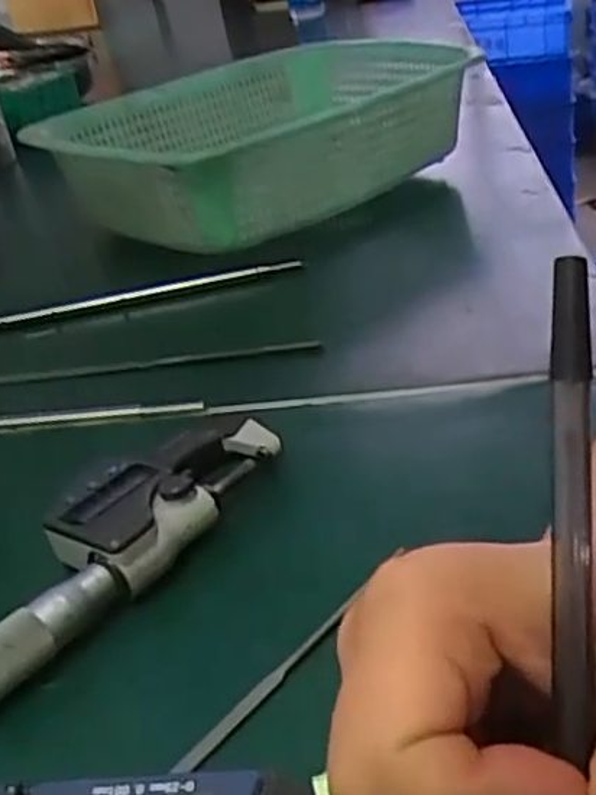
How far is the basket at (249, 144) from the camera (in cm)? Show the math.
Edges: (64, 179), (481, 53)
Real size ≈ 31.1 cm
Size in pixels = √((481 - 64)² + (179 - 53)²) = 436 px
Focal length ≈ 860 px
Distance = focal length × real size / size in pixels = 860 × 31.1 / 436 = 61.3 cm
